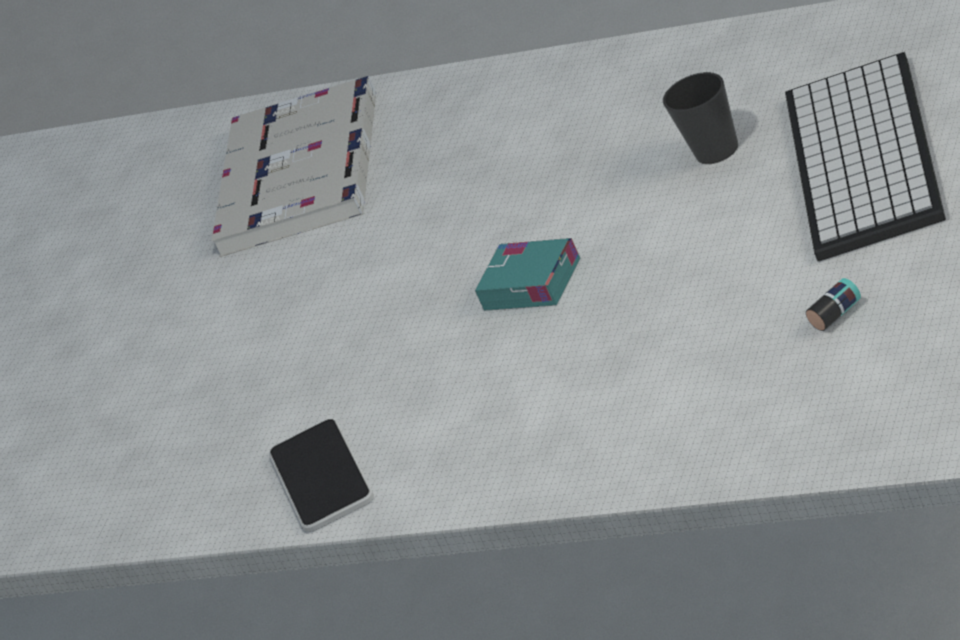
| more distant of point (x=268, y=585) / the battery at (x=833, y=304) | Point (x=268, y=585) |
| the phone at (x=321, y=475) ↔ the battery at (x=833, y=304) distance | 0.52 meters |
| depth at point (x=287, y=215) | 3.93 meters |
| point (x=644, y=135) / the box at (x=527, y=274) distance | 0.26 meters |
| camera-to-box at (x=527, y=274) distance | 3.65 meters |
